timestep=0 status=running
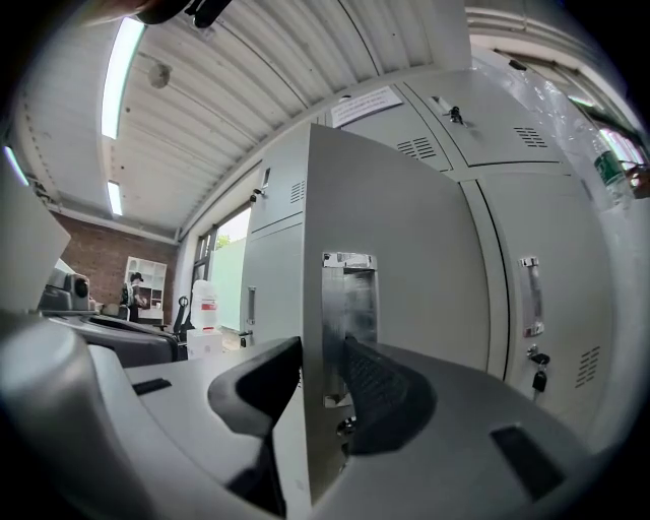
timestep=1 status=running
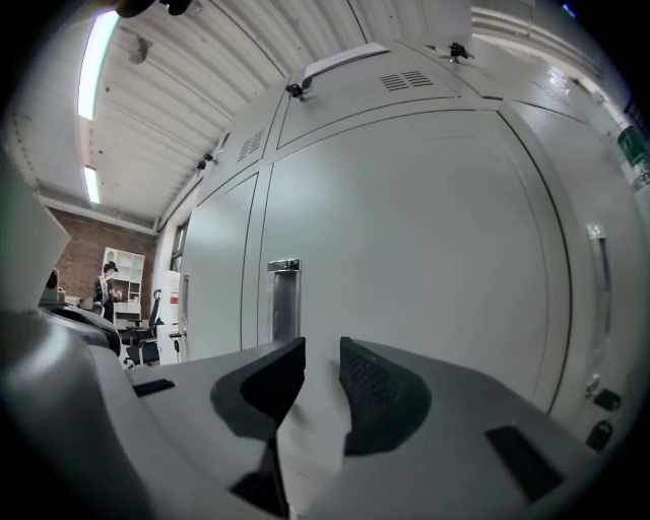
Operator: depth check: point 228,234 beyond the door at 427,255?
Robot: yep
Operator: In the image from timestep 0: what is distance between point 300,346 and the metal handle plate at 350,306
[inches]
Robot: Going straight from point 300,346 to the metal handle plate at 350,306 covers 1.8 inches.
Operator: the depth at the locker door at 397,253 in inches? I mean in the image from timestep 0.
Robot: The range from the camera to the locker door at 397,253 is 4.8 inches.
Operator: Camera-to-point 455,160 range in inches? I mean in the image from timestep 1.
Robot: Relative to the camera, point 455,160 sits at a depth of 3.5 inches.
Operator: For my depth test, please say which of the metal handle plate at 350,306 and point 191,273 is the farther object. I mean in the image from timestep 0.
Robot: Of the metal handle plate at 350,306 and point 191,273, the more distant from the viewpoint is point 191,273.
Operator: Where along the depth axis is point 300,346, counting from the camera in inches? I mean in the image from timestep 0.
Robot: In camera coordinates, point 300,346 has a depth of 3.8 inches.
